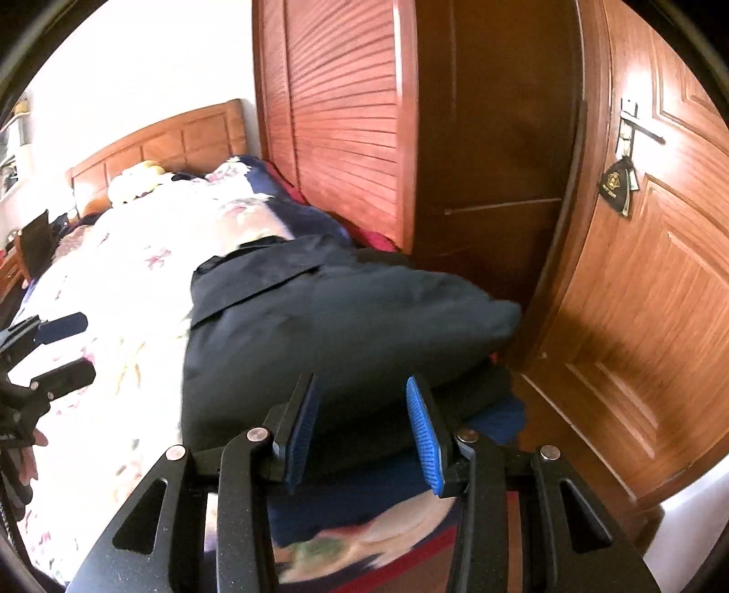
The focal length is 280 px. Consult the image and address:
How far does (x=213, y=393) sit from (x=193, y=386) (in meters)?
0.021

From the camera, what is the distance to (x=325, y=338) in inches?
6.27

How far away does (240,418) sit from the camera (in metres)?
0.127

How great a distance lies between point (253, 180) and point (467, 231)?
3.301 ft

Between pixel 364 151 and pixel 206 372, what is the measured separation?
0.477 metres

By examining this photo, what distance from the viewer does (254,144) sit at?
1574 millimetres

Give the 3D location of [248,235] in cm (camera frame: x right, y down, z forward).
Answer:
(-23.9, -15.5, 53.4)

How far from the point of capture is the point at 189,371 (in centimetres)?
15.8

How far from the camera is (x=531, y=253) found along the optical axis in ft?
1.916

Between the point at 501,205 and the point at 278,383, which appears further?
the point at 501,205

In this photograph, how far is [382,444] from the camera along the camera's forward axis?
5.07 inches

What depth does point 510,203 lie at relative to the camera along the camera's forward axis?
442 mm

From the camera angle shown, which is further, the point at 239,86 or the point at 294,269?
the point at 239,86

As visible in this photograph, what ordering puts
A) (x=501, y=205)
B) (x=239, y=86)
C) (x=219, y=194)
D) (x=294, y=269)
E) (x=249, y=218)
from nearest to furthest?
(x=294, y=269) < (x=501, y=205) < (x=249, y=218) < (x=219, y=194) < (x=239, y=86)

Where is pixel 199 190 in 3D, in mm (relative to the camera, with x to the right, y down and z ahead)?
(-752, -545, 1044)

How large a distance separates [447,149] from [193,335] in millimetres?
359

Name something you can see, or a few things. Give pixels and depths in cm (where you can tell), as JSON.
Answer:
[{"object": "wooden headboard", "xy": [159, 141], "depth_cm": 118.5}, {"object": "garment", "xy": [327, 319], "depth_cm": 17.4}, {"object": "blanket", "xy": [114, 282]}]

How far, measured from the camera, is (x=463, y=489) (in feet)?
0.204
